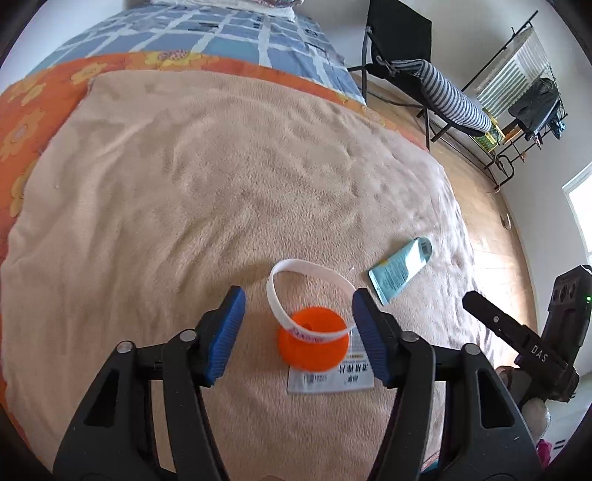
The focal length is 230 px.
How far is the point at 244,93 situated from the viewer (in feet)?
0.775

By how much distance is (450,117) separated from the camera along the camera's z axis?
703 millimetres

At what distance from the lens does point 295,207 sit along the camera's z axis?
200 millimetres

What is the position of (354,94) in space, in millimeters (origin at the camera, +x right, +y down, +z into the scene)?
(133, -323, 448)

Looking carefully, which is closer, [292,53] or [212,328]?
[212,328]

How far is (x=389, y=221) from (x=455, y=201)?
28.5 cm

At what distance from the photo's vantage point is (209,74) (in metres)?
0.226

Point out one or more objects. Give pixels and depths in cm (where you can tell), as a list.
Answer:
- white printed packet (325, 379): 14.6 cm
- orange round lid (315, 346): 13.1 cm
- beige blanket (222, 185): 17.8 cm
- metal rack (501, 49)
- light blue tube (401, 268): 21.6 cm
- striped cushion (447, 96): 61.7 cm

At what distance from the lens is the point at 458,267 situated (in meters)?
0.288

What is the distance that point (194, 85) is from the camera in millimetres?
209

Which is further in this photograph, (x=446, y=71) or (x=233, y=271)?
(x=446, y=71)

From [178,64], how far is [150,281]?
1.078ft

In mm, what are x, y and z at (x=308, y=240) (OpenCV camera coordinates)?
(10, 5, 191)

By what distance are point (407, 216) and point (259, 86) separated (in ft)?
0.845

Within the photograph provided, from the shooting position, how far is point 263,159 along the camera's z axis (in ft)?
0.677

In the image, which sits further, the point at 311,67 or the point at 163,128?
the point at 311,67

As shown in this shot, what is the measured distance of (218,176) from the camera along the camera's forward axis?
179mm

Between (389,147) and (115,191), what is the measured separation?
0.367 metres
